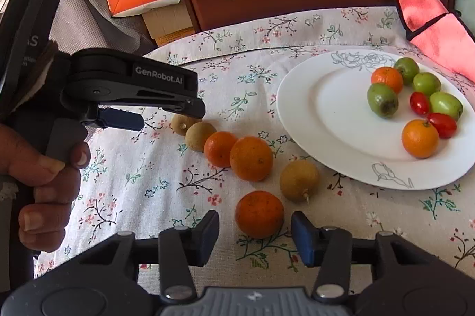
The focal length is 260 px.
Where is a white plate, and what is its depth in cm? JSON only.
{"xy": [326, 117], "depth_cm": 22.5}
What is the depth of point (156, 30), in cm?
49.4
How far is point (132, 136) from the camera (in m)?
0.280
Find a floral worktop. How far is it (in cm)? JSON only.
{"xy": [442, 229], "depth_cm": 14.0}
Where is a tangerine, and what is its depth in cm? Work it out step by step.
Position in the image: (259, 214)
Opposite edges: (235, 215), (284, 215)
Span in pixels = 284 - 235 = 49 px
True span: about 3.1 cm
Distance = focal length * true span / span in pixels = 260 * 3.1 / 49 = 16.4 cm
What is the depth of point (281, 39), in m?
0.340
